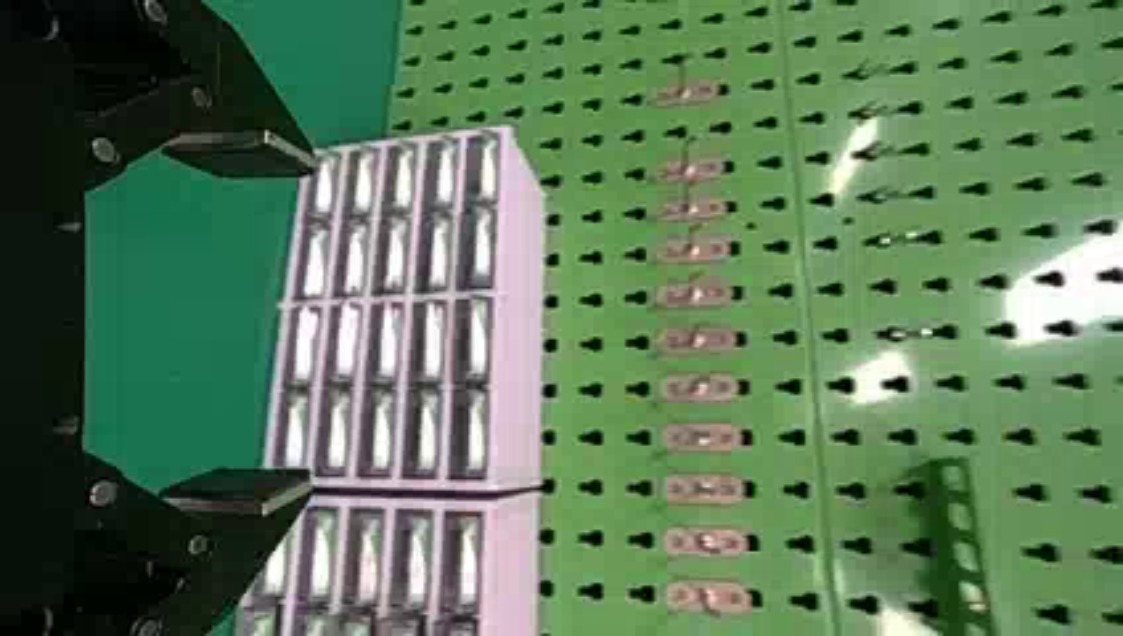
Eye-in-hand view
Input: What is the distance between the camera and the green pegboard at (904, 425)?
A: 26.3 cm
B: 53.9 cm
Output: B
